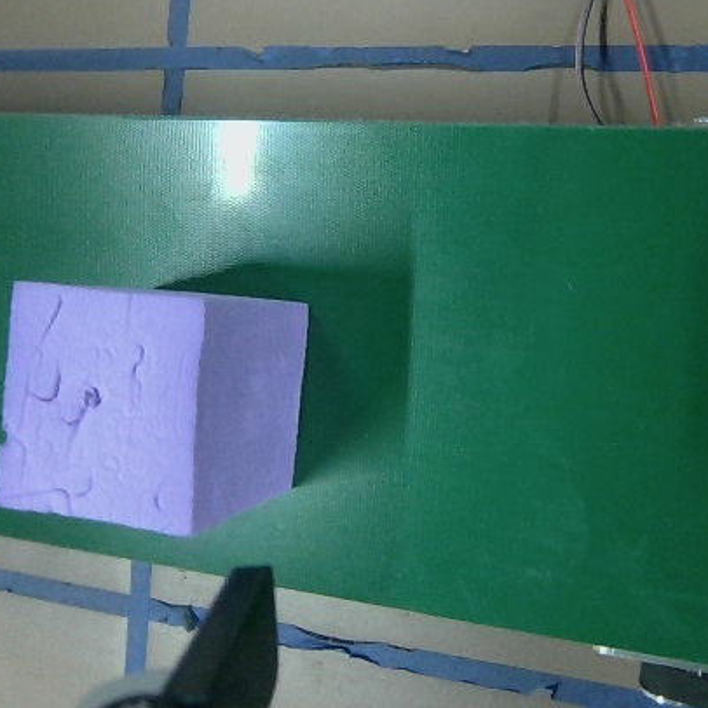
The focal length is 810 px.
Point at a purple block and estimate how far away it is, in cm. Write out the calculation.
Location: (150, 401)
Edges: (5, 398), (296, 423)
Size in the image = √((296 - 5)² + (423 - 398)²) = 292 px
Real size ≈ 8.1 cm
Distance = focal length × real size / size in the image = 810 × 8.1 / 292 = 22.5 cm
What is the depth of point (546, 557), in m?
0.24
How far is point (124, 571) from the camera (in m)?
0.36
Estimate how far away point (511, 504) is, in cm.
24.0
